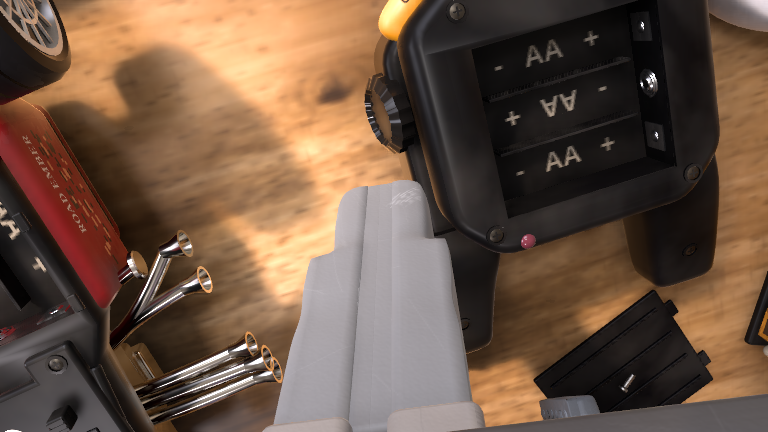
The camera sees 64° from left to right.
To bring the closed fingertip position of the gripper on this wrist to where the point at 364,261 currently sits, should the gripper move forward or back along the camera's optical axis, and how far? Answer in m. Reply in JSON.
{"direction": "back", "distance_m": 0.036}

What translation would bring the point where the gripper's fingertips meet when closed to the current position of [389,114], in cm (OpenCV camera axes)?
(0.0, -3.3, 2.3)

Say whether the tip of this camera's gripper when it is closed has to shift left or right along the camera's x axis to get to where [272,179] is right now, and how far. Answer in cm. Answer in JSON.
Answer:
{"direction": "left", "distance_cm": 4.1}

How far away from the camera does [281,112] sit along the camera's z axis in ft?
0.68

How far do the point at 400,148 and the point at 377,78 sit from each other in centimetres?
2.1

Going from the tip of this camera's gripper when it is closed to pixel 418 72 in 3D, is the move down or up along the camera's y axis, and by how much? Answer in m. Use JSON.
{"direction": "up", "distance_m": 0.042}

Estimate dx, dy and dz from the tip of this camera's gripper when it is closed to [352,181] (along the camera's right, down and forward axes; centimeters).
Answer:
(-1.3, -1.6, 6.5)

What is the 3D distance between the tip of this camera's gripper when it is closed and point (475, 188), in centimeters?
3.3

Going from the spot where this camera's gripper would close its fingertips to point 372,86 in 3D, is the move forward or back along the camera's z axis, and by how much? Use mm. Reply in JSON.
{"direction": "forward", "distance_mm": 27}

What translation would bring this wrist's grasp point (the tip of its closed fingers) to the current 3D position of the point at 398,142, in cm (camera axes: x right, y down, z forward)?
(0.3, -2.6, 2.7)

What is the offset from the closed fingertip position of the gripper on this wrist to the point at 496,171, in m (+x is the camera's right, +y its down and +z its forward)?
(0.030, -0.017, 0.019)

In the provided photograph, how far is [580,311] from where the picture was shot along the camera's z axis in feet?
0.82

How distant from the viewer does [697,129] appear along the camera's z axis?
0.586ft

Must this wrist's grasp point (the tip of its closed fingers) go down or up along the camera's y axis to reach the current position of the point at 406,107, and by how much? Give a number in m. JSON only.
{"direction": "up", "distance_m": 0.035}

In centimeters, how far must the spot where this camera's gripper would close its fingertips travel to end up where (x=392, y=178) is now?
7.0

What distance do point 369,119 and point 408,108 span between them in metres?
0.02

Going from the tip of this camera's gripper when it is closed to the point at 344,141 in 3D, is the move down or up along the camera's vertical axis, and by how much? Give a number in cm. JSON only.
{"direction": "up", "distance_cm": 3.0}

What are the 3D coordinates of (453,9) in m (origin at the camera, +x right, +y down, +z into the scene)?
(0.018, -0.053, 0.158)

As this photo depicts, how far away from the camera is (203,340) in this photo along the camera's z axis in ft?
0.74

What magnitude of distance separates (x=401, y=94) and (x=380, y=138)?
0.067 feet
